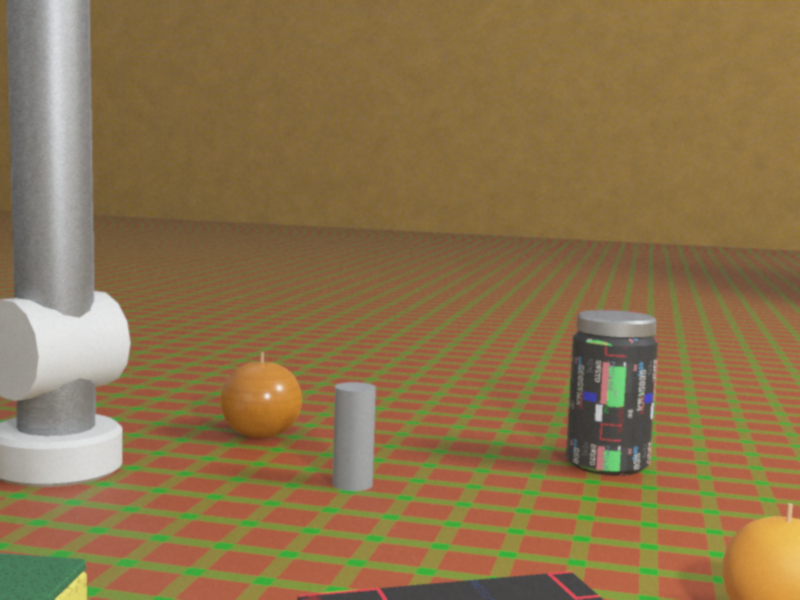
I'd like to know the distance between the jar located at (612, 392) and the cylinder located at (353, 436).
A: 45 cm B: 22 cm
B

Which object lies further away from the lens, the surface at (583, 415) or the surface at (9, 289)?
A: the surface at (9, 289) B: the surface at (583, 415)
A

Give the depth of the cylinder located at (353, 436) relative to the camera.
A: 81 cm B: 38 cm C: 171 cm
A

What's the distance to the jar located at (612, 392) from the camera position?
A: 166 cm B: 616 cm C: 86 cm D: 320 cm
C

